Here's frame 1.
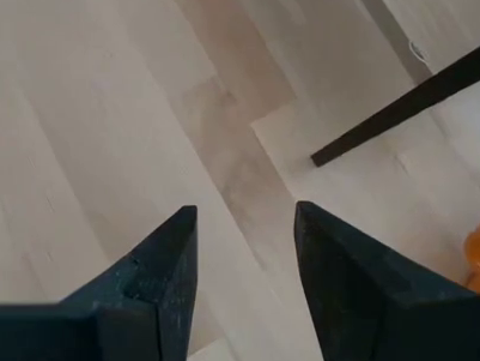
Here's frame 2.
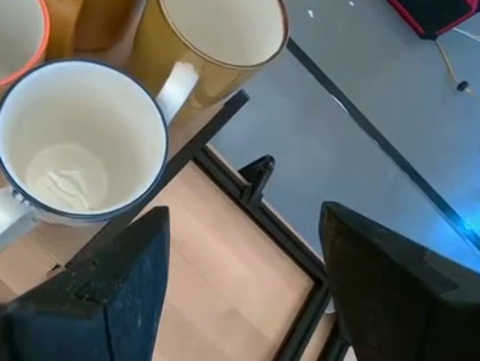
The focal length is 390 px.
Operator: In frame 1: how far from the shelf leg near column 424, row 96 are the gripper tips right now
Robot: about 116 mm
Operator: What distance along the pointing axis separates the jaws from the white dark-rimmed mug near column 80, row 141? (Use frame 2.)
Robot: about 138 mm
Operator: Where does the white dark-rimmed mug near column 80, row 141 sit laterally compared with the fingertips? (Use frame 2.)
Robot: left: 92 mm
